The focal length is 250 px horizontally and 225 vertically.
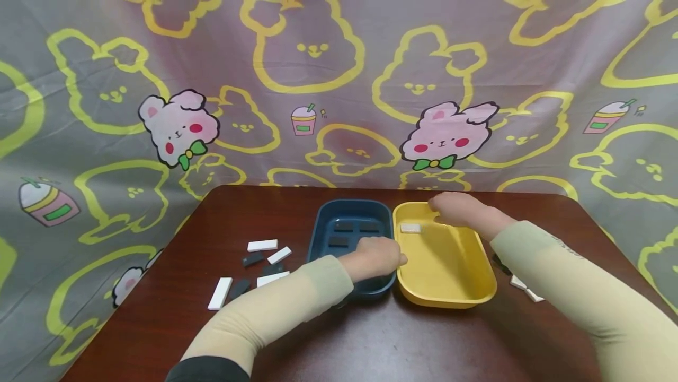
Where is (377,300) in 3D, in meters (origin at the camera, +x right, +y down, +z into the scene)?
(0.071, 0.227, 0.467)

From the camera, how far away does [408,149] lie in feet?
1.89

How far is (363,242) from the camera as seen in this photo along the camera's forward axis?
438 mm

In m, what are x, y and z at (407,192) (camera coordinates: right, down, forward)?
(0.201, 0.005, 0.731)

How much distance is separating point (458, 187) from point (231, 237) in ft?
2.02

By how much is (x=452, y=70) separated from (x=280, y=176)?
1.640 ft

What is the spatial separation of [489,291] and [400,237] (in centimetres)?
19.9

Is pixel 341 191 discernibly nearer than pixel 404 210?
No

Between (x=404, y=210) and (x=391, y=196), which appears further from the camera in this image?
(x=391, y=196)

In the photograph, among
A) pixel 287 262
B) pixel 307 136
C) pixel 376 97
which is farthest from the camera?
pixel 307 136

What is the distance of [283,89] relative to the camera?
1.636ft

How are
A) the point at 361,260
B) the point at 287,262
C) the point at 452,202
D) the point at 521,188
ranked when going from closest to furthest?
the point at 361,260
the point at 452,202
the point at 287,262
the point at 521,188

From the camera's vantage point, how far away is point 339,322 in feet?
1.44

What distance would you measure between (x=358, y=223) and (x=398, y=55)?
39.3 centimetres

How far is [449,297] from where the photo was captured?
1.465 ft

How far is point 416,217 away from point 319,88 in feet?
1.24

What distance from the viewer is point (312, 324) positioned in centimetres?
44.2

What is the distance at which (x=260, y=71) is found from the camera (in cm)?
46.6

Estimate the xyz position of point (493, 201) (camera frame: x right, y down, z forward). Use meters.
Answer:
(0.439, 0.034, 0.711)

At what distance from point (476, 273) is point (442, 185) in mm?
275

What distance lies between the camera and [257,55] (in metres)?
0.45

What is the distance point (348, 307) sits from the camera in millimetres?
454

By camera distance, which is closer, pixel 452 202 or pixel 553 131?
pixel 452 202
